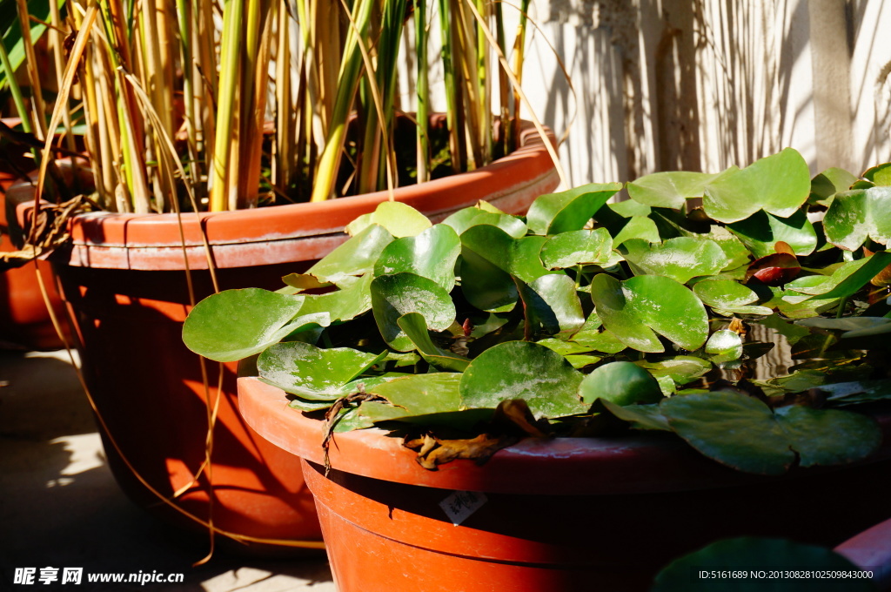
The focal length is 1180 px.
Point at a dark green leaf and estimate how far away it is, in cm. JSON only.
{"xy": [423, 256], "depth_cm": 85.9}
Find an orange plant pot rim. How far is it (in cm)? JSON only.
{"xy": [291, 221], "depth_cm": 111.7}
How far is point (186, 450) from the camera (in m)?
1.271
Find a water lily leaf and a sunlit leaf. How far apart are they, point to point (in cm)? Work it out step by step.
Water lily leaf: pixel (731, 430), depth ≈ 66.3 cm
Sunlit leaf: pixel (523, 380), depth ≈ 72.6 cm
Offset across the image ≈ 11.5 cm
Depth offset = 72.6 - 66.3 = 6.3 cm
Distance = √(offset across the image² + depth offset²) = √(11.5² + 6.3²) = 13.1 cm
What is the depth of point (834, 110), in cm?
132.0
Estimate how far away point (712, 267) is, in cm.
88.4
